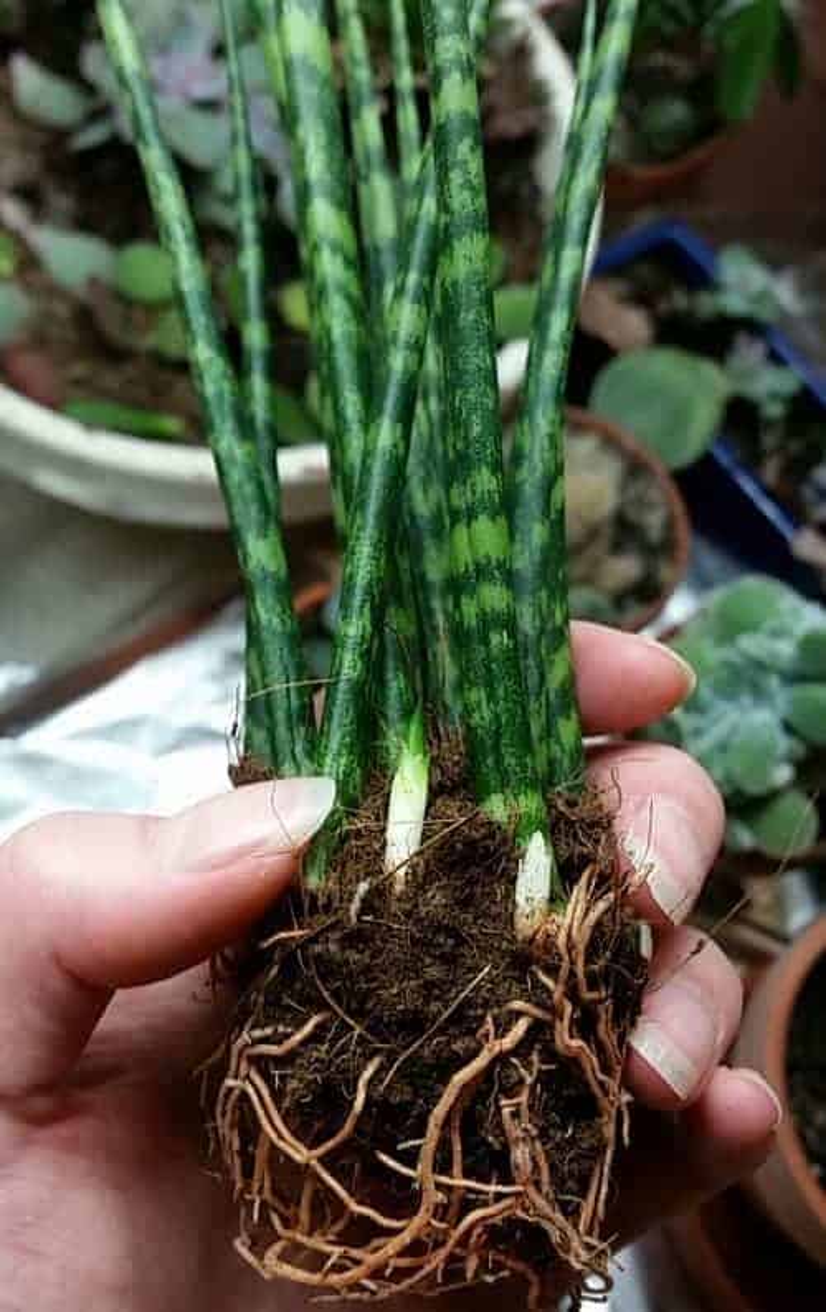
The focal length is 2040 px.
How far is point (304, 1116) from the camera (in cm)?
25.7
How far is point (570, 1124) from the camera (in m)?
0.26
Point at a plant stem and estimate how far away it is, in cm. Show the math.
Pixel: (377, 529)
Edge pixels: (318, 881), (427, 187)
Size in pixels = √((427 − 318)² + (881 − 187)²) = 703 px
Real size ≈ 9.0 cm
Distance = focal length × real size ÷ size in pixels = 2040 × 9.0 ÷ 703 = 26.1 cm
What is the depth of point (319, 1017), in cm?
25.5
